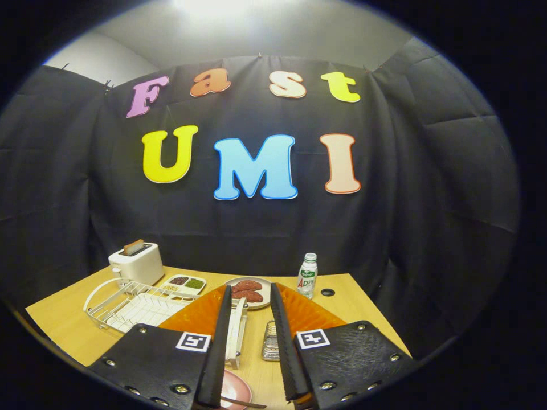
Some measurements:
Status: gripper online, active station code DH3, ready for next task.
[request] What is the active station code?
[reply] The active station code is DH3.
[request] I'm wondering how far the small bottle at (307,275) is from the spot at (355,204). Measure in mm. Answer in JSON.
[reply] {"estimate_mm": 432}
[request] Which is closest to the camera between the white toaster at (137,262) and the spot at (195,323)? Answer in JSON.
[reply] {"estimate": "spot at (195,323)"}
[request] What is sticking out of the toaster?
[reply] A slice of bread
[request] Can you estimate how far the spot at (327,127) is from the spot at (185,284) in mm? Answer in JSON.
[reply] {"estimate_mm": 964}
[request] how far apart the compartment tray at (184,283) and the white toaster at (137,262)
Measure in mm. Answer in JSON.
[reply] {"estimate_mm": 210}
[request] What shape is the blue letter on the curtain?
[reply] The blue letter is shaped like an M.
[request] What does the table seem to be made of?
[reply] The table seems to be made of light-colored wood.
